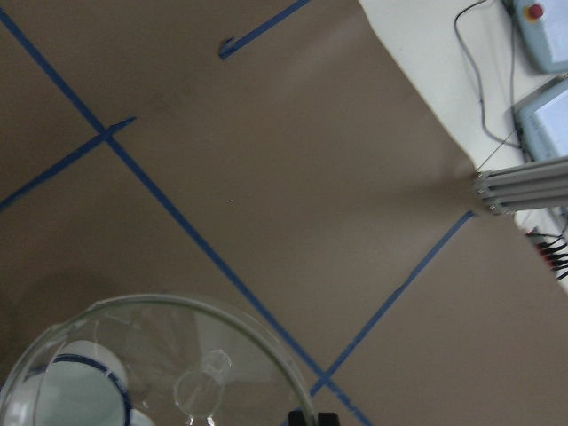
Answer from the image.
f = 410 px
How far is the point at [112, 68] from me, looking through this camera, in millimetres? Answer in JSON.
Answer: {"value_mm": 480}
Is distance camera to the point at [63, 293] smaller than 890 mm? Answer in JSON.
Answer: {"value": true}
How much extra depth does the point at [532, 150] have over the point at [311, 162], in millimetres? Answer in JSON.
Answer: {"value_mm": 204}
Please give distance of the point at [112, 68] from the point at [311, 162]. In millimetres, please. Answer in JSON.
Answer: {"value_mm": 266}
Give me the depth of the point at [102, 56]. In millimetres, please. Answer in JSON.
Answer: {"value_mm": 479}
need distance the point at [63, 293] to the point at [150, 280]
In millimetres, please. Answer in JSON.
Answer: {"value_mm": 88}
What's the z-distance of the point at [150, 280] from the camera, in millimetres? Answer in JSON.
Answer: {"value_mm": 463}
Give me the direct distance from the point at [532, 150] to the point at [102, 56]. In millimetres, please. Answer in JSON.
Answer: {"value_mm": 718}
